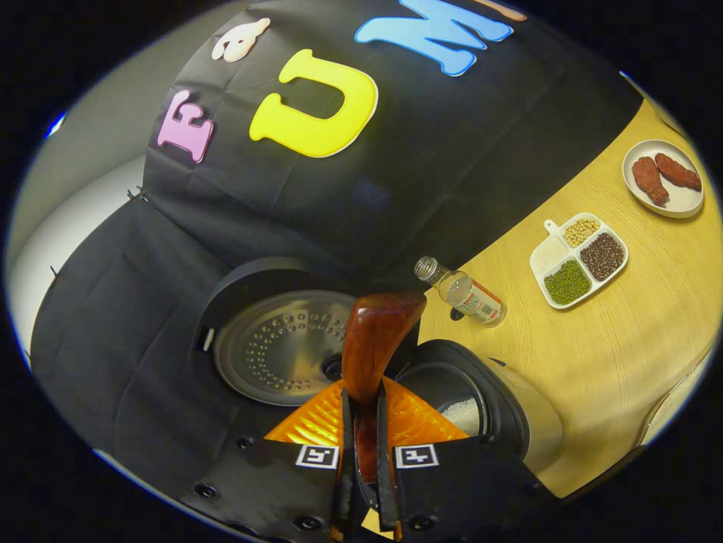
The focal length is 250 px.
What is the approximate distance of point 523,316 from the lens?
1.143 feet

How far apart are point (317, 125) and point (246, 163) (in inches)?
10.64

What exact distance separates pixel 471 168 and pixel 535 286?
333 mm

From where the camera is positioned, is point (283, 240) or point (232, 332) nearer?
point (232, 332)

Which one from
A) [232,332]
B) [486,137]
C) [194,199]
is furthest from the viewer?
[194,199]

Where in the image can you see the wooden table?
(634, 354)

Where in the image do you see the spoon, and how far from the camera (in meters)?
(374,339), 0.097 meters

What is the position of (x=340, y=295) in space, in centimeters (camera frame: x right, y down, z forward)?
(-1.8, 2.4, 21.2)

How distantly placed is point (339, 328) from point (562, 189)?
62.2 centimetres

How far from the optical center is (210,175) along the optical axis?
664 millimetres

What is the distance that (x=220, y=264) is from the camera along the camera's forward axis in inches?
33.77

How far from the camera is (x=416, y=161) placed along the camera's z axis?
505mm

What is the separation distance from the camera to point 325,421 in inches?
3.40

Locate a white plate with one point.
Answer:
(666,179)

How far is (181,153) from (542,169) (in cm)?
119.6

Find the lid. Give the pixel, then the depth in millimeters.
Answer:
[281,348], 224 millimeters

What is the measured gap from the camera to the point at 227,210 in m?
0.729

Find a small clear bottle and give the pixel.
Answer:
(466,294)

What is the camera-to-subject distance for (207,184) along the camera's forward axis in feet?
2.263

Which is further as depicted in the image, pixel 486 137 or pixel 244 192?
pixel 244 192

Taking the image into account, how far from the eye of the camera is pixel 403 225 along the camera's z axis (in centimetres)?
61.2

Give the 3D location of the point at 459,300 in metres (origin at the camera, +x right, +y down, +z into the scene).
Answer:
(0.162, 0.054, 0.378)
